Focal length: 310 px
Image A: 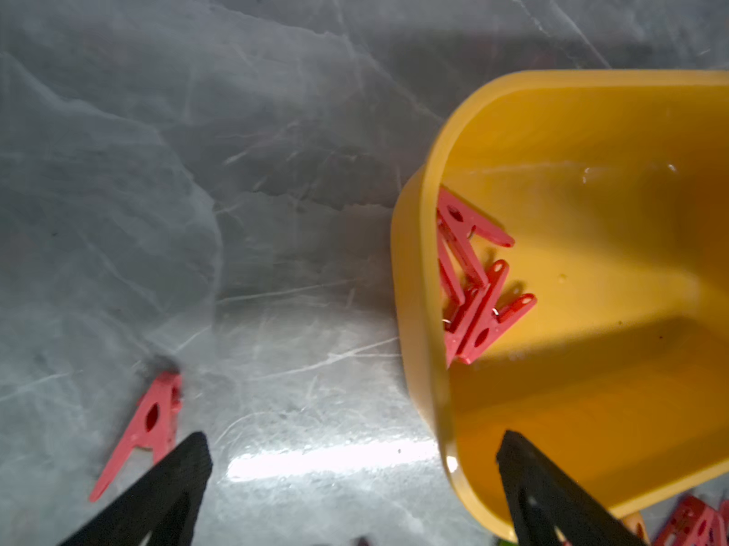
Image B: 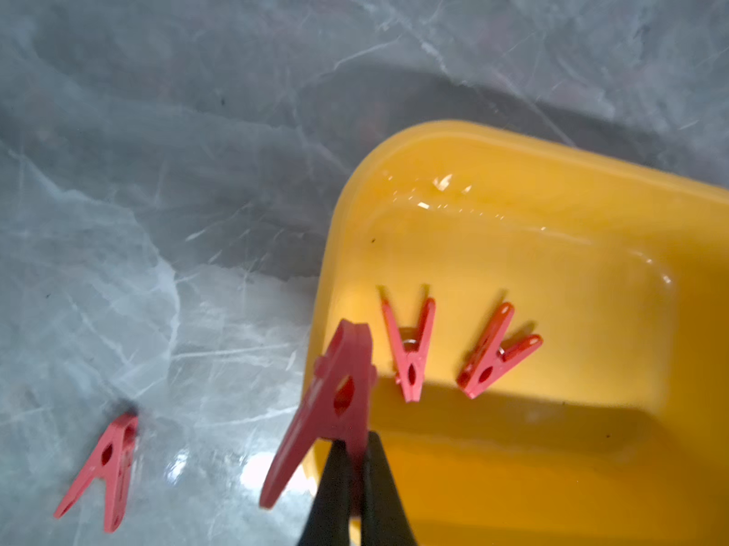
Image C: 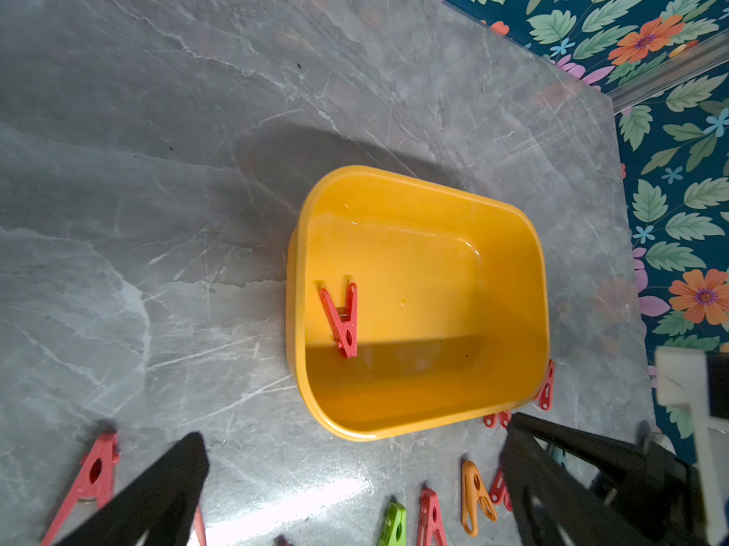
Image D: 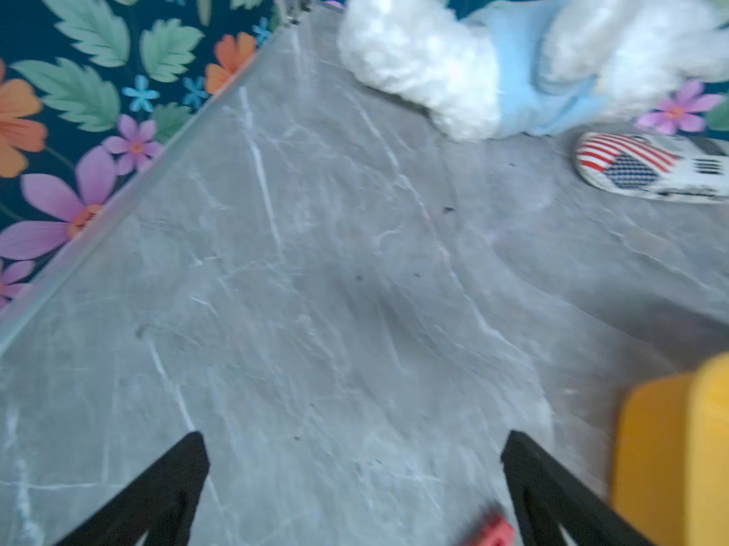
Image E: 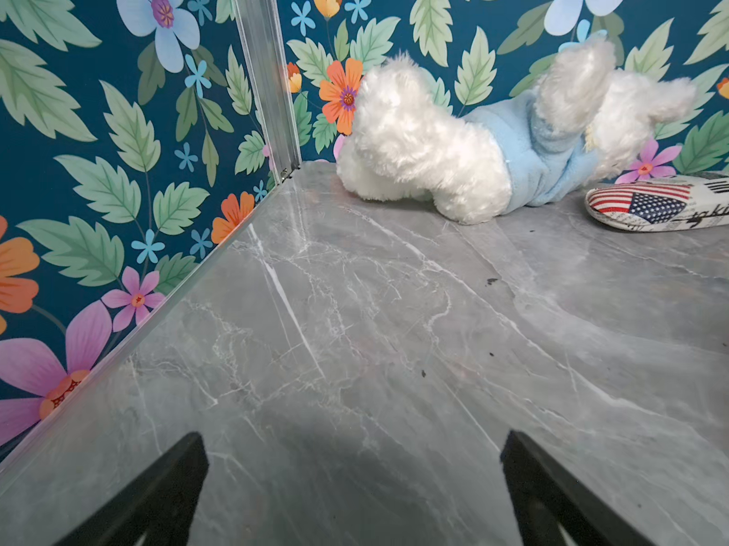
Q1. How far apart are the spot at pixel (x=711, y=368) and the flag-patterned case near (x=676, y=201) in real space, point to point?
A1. About 15 cm

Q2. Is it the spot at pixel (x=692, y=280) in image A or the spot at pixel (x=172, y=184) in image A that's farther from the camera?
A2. The spot at pixel (x=692, y=280) in image A

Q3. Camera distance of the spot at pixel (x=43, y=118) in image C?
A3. About 18 cm

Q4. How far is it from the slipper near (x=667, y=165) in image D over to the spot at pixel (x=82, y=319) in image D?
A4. About 51 cm

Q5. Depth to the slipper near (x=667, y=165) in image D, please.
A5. About 27 cm

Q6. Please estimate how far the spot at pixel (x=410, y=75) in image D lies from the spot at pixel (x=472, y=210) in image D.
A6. About 12 cm

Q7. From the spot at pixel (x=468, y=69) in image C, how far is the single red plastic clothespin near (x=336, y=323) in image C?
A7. About 34 cm

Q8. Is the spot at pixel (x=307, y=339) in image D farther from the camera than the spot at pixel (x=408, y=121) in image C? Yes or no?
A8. No

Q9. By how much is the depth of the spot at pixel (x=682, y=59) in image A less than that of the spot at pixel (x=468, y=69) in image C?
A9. 16 cm

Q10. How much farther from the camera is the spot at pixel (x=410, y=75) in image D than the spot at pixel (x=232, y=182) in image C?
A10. 4 cm

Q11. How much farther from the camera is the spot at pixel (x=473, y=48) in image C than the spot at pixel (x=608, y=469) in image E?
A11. 24 cm

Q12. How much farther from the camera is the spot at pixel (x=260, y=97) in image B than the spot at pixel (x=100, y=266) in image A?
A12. 4 cm

